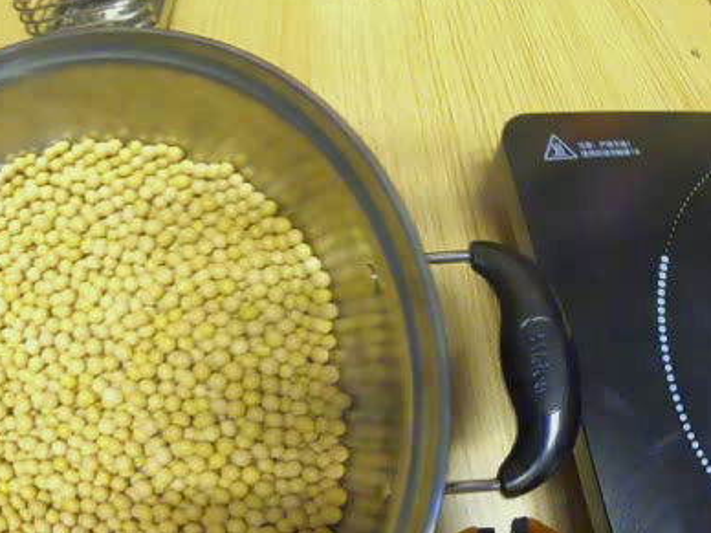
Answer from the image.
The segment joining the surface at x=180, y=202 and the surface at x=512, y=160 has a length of 12.9cm.
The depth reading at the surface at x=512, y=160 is 18.8cm.
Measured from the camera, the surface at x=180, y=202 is 22.6cm away.
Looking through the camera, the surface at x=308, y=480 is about 18.0cm away.
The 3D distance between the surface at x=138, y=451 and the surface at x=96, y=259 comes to 8.6cm.
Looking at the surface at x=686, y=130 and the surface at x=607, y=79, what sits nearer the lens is the surface at x=686, y=130.
